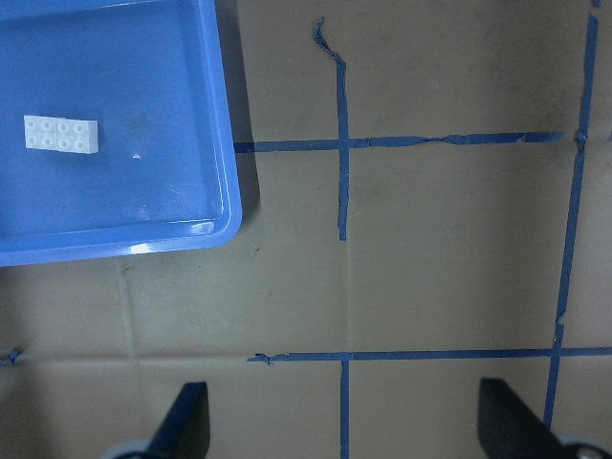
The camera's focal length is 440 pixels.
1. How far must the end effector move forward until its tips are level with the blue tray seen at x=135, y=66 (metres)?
0.290
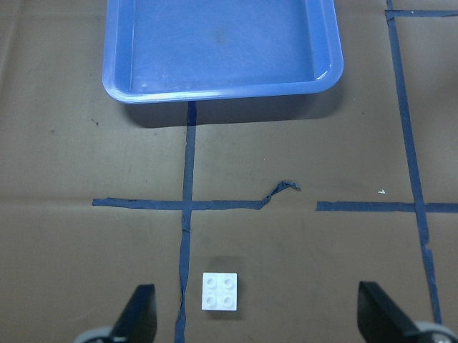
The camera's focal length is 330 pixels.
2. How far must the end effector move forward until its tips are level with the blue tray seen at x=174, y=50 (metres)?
0.258
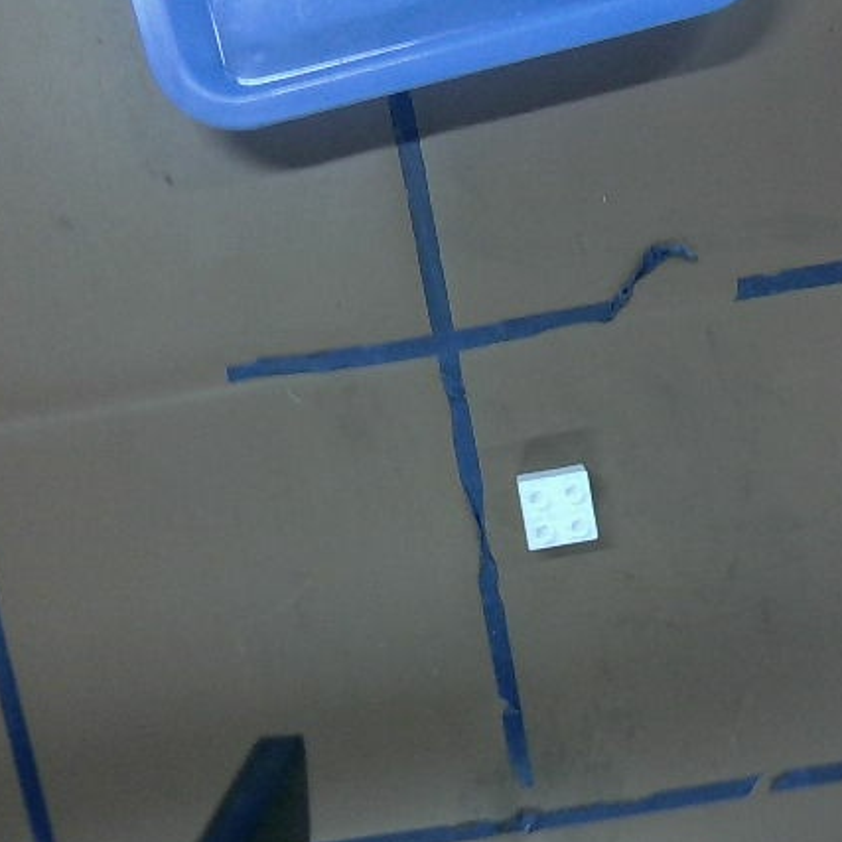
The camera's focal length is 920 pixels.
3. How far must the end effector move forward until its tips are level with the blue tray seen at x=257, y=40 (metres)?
0.259
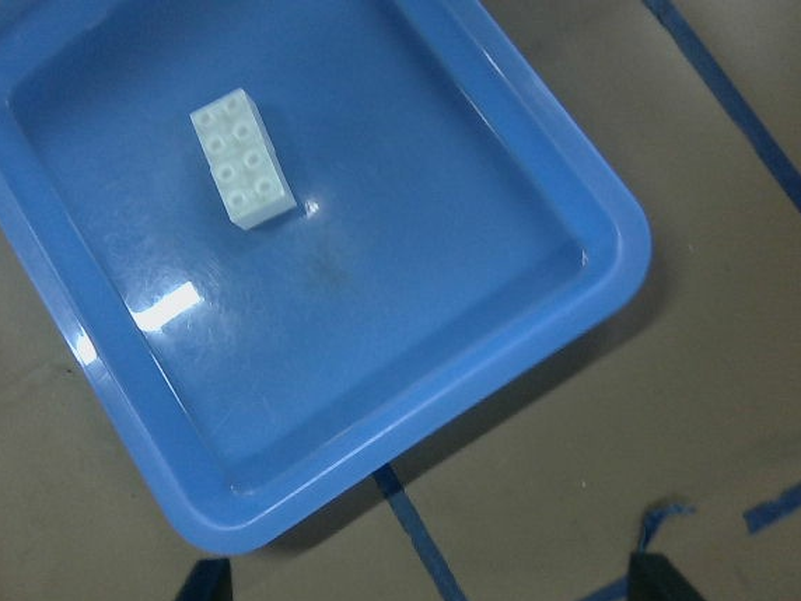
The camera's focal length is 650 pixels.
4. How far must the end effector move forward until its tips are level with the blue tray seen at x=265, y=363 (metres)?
0.181
